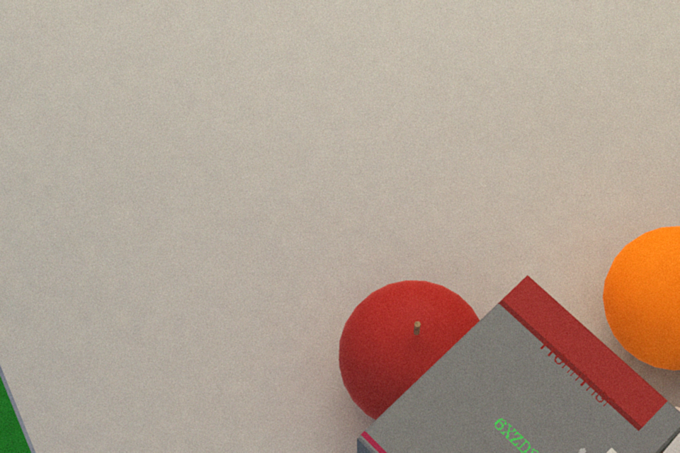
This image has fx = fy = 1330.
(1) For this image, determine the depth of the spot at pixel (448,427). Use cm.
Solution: 38
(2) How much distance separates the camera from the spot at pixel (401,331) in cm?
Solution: 55
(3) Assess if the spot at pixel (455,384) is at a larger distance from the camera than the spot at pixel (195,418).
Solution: Nope
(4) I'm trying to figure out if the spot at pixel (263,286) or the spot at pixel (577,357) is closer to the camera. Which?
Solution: spot at pixel (577,357)
